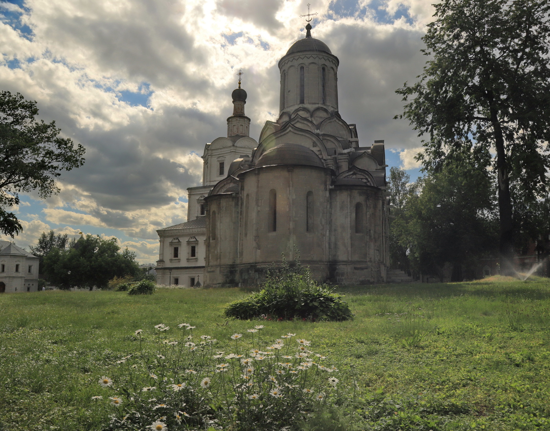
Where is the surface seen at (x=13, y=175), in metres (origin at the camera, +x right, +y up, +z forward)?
(-10.07, 1.56, 16.19)

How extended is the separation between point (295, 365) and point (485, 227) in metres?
32.7

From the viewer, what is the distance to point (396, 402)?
4.61m

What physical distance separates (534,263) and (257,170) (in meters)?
27.0

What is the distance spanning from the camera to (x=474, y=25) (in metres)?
18.3

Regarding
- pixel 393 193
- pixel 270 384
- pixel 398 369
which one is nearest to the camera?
pixel 270 384

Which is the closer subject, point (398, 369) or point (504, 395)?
point (504, 395)

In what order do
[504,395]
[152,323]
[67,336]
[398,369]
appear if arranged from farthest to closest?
[152,323] → [67,336] → [398,369] → [504,395]

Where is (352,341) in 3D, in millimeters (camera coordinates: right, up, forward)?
(1384, -2238, 7445)

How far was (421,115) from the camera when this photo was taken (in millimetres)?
19797

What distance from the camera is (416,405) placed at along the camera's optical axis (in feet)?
15.0

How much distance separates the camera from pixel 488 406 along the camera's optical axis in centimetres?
457

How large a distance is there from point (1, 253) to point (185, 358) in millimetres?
53259

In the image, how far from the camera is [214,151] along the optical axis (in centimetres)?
4341

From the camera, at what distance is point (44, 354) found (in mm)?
6145

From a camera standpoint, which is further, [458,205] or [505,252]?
[458,205]

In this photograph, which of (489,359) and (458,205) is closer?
(489,359)

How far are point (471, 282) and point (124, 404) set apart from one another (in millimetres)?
19276

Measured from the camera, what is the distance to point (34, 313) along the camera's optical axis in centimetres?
1062

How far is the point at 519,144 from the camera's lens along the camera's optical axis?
18922 mm

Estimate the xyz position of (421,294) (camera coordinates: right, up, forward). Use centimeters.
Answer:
(512, -276, 1466)

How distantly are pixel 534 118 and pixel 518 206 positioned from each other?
12459mm

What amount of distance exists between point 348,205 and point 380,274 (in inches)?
175
